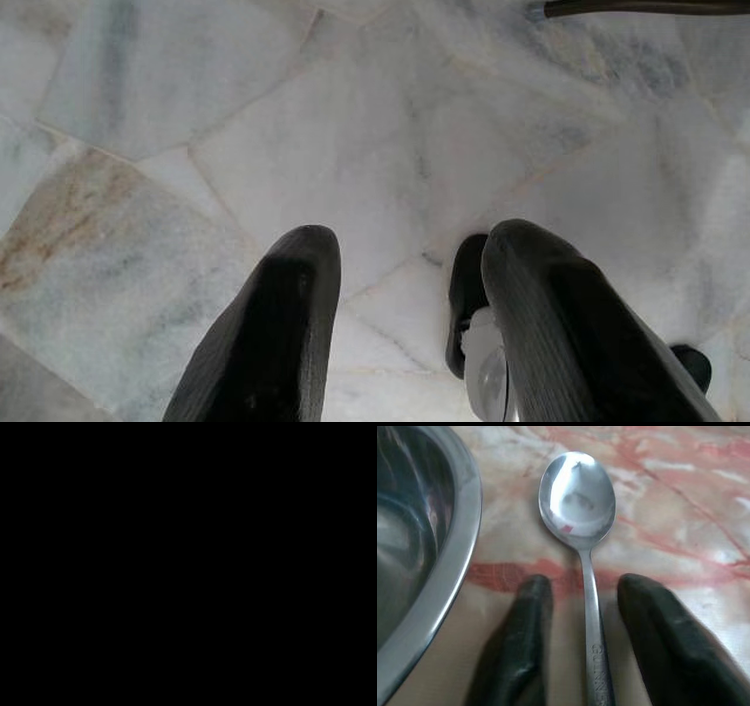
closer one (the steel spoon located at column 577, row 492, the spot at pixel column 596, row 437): steel spoon located at column 577, row 492
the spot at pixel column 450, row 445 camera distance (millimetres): 95
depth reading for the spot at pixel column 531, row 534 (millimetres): 130
